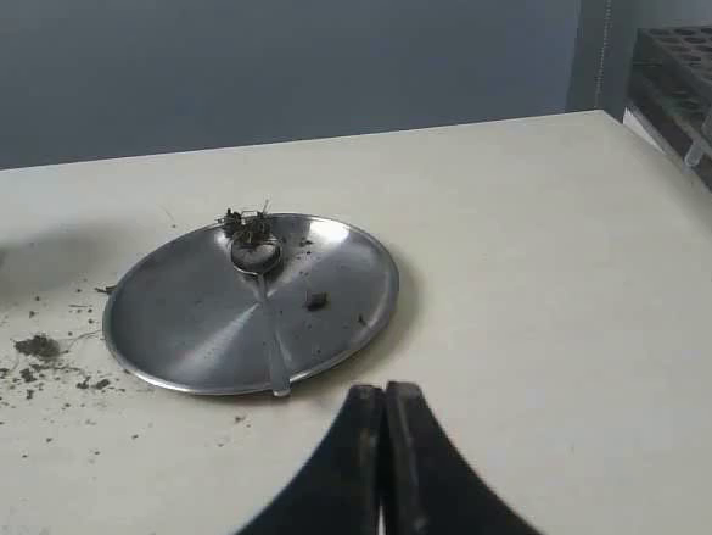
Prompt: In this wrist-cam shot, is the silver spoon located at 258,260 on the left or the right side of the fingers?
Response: left

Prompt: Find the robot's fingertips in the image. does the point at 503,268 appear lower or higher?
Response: higher

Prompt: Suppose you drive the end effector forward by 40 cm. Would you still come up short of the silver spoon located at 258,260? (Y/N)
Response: N

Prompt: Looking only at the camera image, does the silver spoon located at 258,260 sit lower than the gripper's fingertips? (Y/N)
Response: N

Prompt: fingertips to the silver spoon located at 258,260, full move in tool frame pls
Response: left 9.5 cm; down 8.4 cm; forward 33.2 cm

